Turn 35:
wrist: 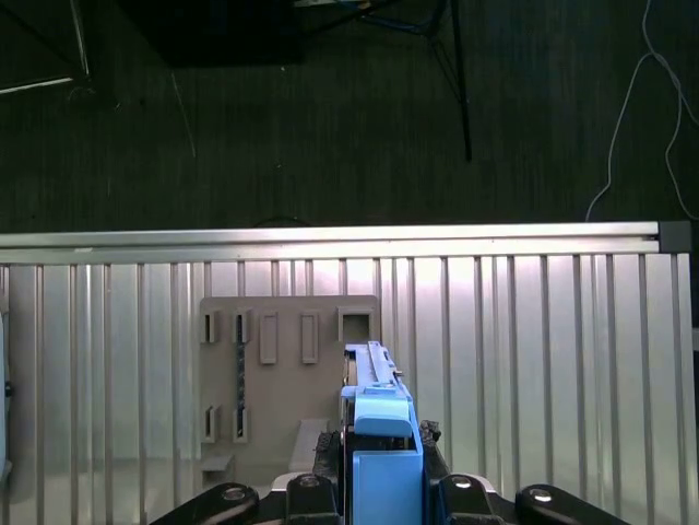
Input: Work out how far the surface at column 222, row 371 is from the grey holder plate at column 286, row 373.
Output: 7.4 cm
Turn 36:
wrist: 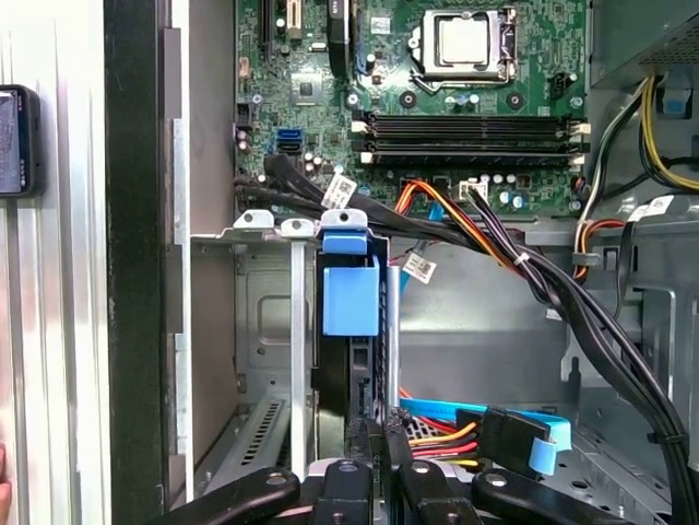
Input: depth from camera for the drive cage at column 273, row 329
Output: 32.3 cm
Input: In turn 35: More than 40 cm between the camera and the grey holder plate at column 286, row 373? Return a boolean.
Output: true
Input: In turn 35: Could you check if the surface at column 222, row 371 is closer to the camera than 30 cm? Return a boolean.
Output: false
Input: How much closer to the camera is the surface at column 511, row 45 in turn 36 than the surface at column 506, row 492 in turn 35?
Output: 20.0 cm
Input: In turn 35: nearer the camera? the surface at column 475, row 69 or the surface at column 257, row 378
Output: the surface at column 257, row 378
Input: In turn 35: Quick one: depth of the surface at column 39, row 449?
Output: 49.3 cm
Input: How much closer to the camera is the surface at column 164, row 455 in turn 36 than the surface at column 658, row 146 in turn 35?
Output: 114.4 cm
